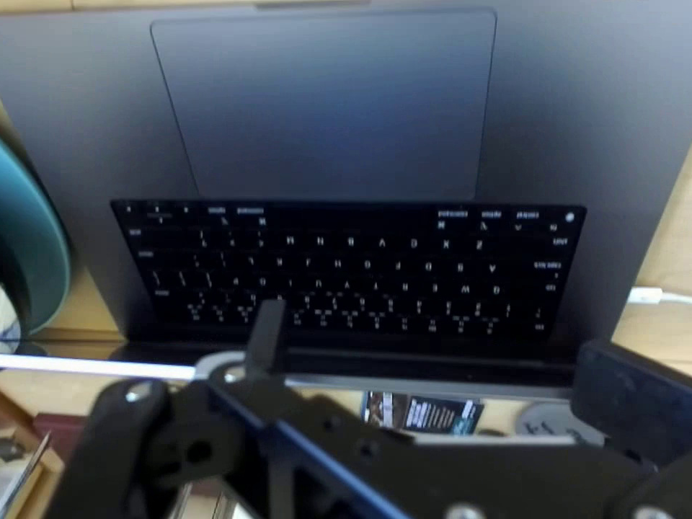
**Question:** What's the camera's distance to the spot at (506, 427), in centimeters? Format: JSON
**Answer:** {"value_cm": 42.8}

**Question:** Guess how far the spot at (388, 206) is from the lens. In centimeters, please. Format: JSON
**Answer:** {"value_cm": 30.2}

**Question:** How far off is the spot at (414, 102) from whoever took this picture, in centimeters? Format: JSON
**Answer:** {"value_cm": 26.1}

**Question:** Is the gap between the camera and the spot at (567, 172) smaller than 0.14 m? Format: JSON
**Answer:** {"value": false}

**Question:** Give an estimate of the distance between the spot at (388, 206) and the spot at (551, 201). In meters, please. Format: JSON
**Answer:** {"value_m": 0.088}

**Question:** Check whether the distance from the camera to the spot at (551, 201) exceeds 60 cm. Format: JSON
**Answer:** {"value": false}

